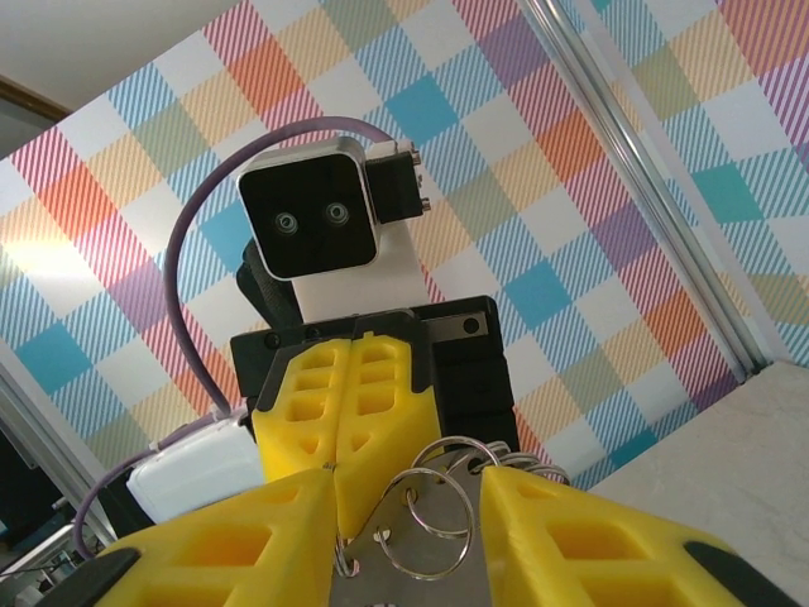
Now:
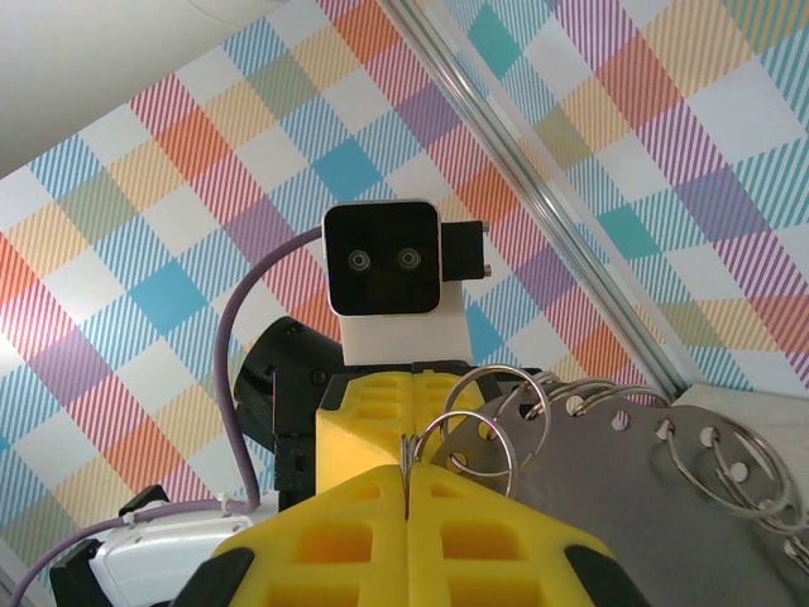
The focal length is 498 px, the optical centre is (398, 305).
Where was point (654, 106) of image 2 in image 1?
[790, 49]
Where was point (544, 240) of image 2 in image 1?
[626, 196]
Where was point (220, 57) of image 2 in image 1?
out of view
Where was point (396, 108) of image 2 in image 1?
[479, 42]
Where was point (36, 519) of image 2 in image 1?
[116, 433]
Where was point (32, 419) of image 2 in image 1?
[111, 343]
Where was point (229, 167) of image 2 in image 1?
[301, 102]
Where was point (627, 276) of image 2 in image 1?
[717, 241]
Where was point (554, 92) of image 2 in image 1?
[663, 30]
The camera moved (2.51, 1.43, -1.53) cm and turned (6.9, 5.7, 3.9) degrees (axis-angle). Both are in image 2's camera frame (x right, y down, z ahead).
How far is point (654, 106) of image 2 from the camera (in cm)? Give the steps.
In image 1: (790, 49)
Lens distortion: small
With the camera's turn undone = (790, 49) rotated by (-6.9, -5.7, -3.9) degrees = (684, 113)
Disparity in x = 684 - 654 = 30 px
Pixels from centre = 684 - 398 = 286 px
Depth = (focal length · move right - pixels from centre · move ahead) / disparity = (498 · 2.51 - 286 · (-1.53)) / 30 = (1249.98 - (-437.58)) / 30 = 1687.56 / 30 = 56.3 cm
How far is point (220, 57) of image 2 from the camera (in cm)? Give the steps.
In image 1: out of view, so can't triangulate
Depth ≈ 79.8 cm
